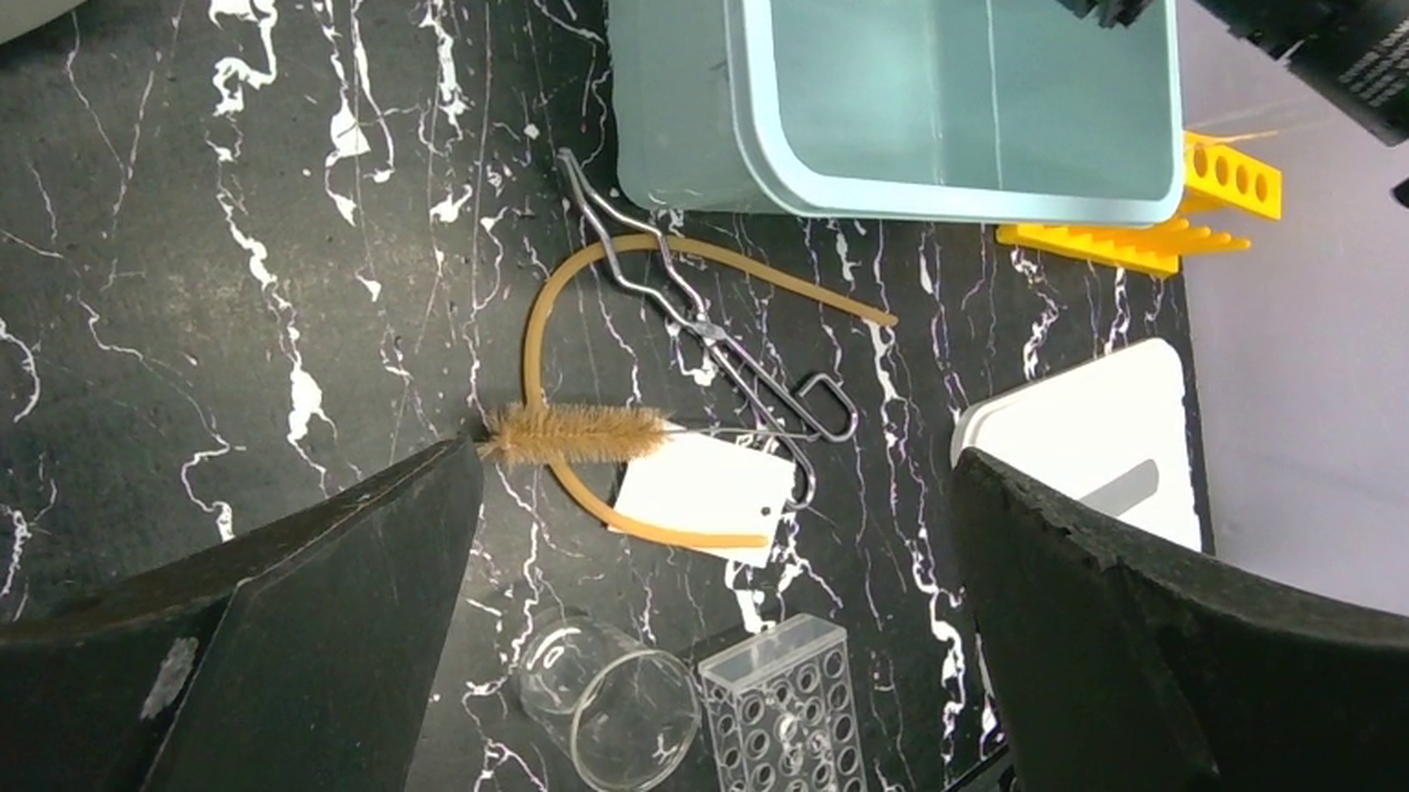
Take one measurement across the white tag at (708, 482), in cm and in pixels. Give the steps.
Real size ≈ 4.8 cm
Endpoints: (693, 530), (722, 442)
Size in pixels = sqrt((722 - 693)^2 + (530 - 442)^2) = 93 px
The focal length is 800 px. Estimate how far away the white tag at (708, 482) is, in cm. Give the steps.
Depth = focal length * real size / size in pixels = 800 * 4.8 / 93 = 41.3 cm
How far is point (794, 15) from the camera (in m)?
0.451
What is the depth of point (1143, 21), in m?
0.425
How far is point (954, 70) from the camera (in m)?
0.510
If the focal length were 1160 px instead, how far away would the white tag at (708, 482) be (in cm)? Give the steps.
Depth = focal length * real size / size in pixels = 1160 * 4.8 / 93 = 59.9 cm
